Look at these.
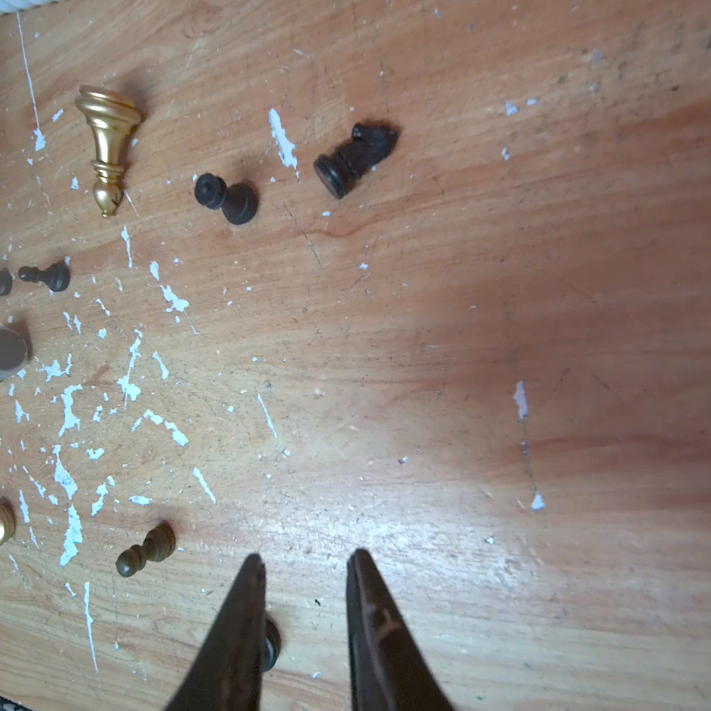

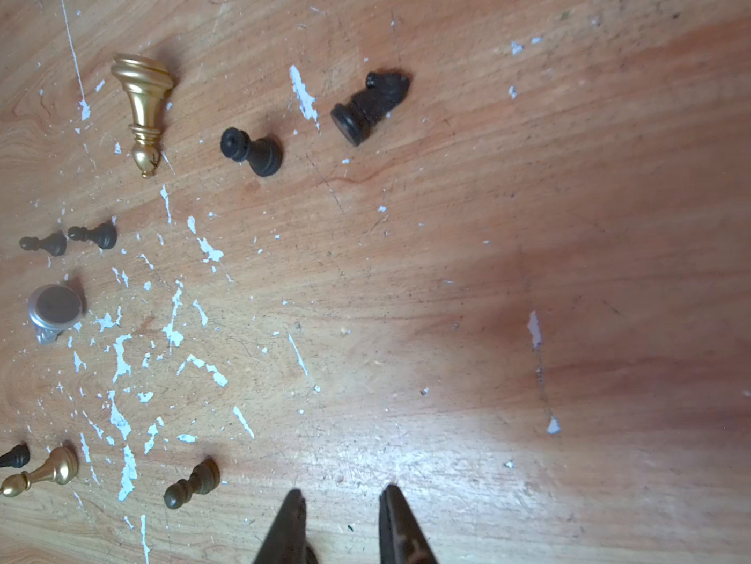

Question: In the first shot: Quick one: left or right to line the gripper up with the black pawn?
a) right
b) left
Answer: b

